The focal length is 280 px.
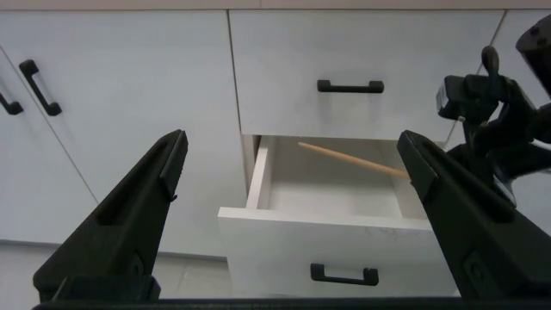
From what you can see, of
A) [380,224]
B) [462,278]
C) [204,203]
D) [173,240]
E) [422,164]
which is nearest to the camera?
[462,278]

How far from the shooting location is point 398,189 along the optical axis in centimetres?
64.0

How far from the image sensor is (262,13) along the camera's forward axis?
40.4 cm

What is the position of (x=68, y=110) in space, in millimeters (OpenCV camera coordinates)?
(-392, -93, 538)

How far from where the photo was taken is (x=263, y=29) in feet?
1.375

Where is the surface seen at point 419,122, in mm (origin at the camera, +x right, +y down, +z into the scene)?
(252, -65, 495)

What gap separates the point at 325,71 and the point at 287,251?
28.7 cm

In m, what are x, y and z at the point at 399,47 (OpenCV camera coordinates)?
(0.185, -0.166, 0.421)

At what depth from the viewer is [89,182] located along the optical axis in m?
0.656

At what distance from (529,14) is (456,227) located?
457 mm

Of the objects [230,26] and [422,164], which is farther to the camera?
[230,26]

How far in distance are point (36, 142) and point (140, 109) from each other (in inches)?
10.60

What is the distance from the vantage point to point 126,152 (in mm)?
590

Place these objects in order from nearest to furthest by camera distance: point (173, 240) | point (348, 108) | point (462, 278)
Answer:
point (462, 278)
point (348, 108)
point (173, 240)

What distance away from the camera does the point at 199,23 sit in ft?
1.381

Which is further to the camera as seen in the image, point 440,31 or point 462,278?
point 440,31

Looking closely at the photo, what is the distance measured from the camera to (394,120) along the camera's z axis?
0.497 m

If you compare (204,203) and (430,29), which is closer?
(430,29)

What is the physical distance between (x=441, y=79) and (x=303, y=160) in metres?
0.369

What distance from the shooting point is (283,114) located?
1.657 ft

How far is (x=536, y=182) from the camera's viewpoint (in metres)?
0.565

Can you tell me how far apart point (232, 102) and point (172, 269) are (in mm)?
612

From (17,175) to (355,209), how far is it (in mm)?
780
